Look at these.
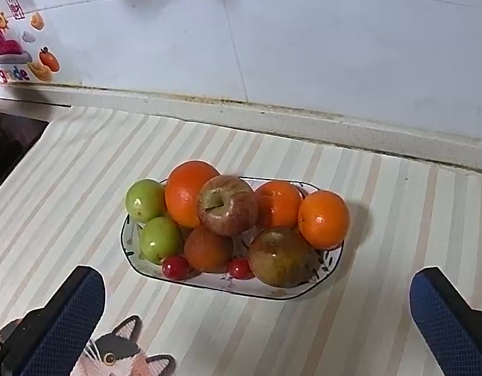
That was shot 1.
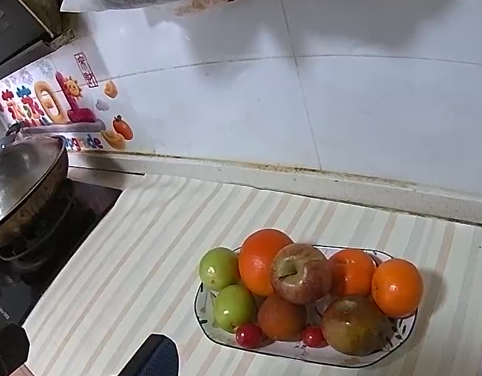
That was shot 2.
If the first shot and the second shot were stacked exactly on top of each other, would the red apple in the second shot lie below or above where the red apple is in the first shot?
Below.
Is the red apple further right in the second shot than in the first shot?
Yes.
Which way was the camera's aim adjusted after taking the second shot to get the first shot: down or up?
Down.
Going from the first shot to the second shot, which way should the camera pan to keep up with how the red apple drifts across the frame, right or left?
Right.
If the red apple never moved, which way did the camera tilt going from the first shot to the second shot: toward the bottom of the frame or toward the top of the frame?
Toward the top of the frame.
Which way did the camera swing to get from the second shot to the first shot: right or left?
Right.
